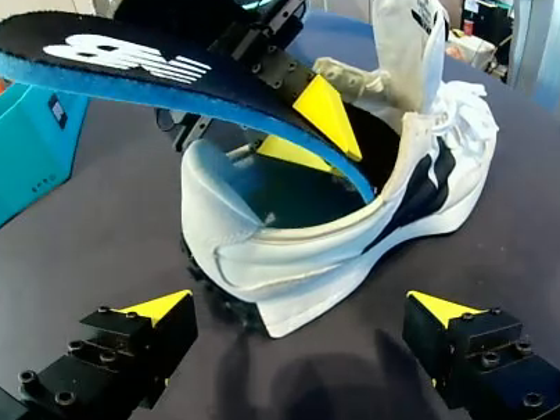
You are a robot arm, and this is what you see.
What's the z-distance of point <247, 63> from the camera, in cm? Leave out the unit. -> 15.3
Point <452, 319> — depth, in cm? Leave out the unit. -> 7.5
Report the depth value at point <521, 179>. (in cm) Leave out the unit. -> 21.9
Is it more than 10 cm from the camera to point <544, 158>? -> yes
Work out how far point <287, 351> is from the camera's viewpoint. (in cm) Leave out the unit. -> 17.6
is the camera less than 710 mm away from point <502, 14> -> no
